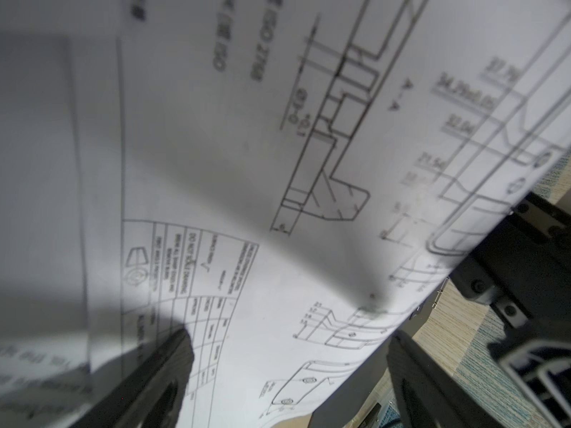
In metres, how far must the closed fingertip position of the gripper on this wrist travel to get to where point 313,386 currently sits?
0.068

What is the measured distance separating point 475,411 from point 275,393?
0.106m

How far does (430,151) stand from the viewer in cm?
6.6

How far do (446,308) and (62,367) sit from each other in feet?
2.647

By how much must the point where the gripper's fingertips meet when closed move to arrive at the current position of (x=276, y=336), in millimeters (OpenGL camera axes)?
(-6, -6, -20)

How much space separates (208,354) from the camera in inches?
4.10

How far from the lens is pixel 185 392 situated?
4.23 inches

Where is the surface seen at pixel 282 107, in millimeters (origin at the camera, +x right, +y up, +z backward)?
(-1, 26, -61)

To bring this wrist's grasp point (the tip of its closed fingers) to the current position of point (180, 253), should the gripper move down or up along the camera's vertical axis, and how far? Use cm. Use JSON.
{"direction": "up", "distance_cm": 3.6}

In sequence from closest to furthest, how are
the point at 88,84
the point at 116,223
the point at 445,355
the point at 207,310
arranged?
the point at 88,84
the point at 116,223
the point at 207,310
the point at 445,355

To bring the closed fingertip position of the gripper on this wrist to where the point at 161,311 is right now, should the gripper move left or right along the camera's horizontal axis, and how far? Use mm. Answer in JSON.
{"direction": "left", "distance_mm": 45}

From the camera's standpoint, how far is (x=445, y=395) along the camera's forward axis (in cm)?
6.3

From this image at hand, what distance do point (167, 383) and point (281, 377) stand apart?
0.066 metres

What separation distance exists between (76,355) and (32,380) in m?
0.010

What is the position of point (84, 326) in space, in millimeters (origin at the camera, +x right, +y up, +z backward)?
(-61, -32, -76)

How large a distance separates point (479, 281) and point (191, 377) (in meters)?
0.180

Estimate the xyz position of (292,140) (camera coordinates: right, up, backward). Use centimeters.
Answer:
(0.2, 1.9, -6.7)

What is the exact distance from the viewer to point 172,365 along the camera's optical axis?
8.6 cm

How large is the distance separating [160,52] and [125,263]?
0.185 ft

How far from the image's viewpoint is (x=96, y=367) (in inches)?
3.26

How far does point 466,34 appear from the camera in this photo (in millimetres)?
51

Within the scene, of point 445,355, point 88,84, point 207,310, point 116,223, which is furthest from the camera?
point 445,355

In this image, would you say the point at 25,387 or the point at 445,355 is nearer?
the point at 25,387

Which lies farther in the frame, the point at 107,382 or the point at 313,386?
the point at 313,386

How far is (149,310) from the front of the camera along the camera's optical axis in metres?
0.084

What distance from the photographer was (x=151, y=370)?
0.255 ft
